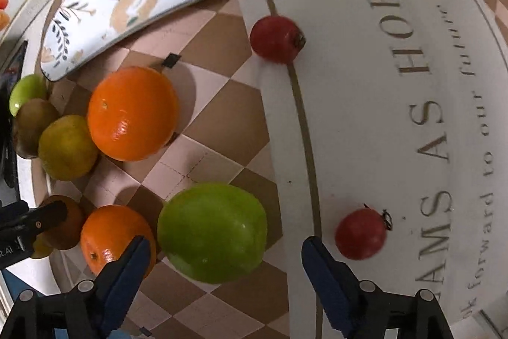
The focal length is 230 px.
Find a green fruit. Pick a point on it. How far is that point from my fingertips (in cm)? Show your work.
Where the fingertips would meet: pixel (227, 240), depth ~ 12.9 cm
Green fruit: pixel (211, 229), depth ~ 10.2 cm
Forward = object depth - fingertip depth = 10.2 - 12.9 = -2.7 cm
Right of the fingertips ~ -0.7 cm
Down from the fingertips ~ -1.3 cm
Distance = sqrt(forward**2 + right**2 + down**2) = sqrt((-2.7)**2 + (-0.7)**2 + (-1.3)**2) = 3.1 cm
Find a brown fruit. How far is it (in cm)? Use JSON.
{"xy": [62, 237], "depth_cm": 16.7}
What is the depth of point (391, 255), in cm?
11.4
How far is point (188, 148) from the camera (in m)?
0.155
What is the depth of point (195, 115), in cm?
15.2
